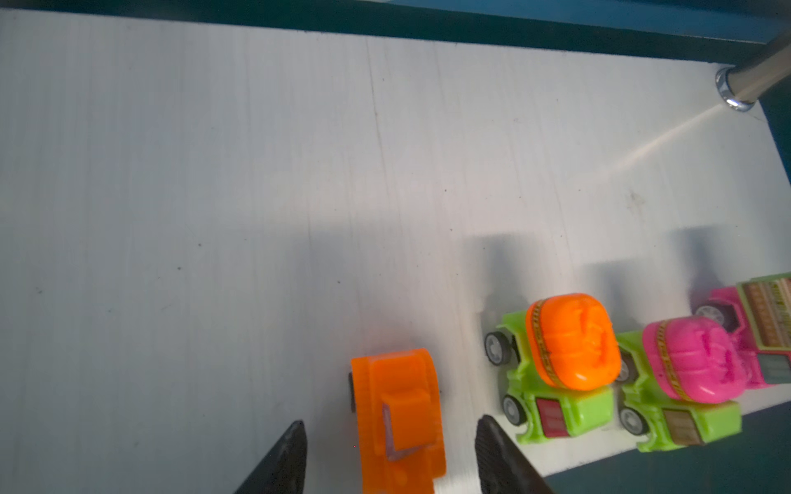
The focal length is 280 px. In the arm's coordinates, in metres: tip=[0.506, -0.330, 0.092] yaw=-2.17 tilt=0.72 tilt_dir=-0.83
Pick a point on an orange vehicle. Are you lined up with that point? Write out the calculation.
Orange vehicle: at (398, 411)
Where the gripper would land if lowered straight down: (387, 433)
Offset right in the picture ≈ -0.002 m
Offset up in the picture ≈ 0.011 m
Picture right, in the arm's axes = (cos(yaw), sin(yaw)) = (cos(-2.17), sin(-2.17)) = (-0.564, -0.826)
Picture up, in the arm's axes = (-sin(yaw), cos(yaw)) = (0.826, -0.564)
Move = offset right · picture right + offset up · picture up = -0.002 · (-0.564, -0.826) + 0.011 · (0.826, -0.564) = (0.010, -0.005) m
New position = tip + move = (0.506, -0.330) + (0.010, -0.005) = (0.516, -0.335) m
Distance to move = √(0.010² + (-0.005)²) = 0.011 m
Lined up (within 0.02 m)? 0.011 < 0.02, so yes
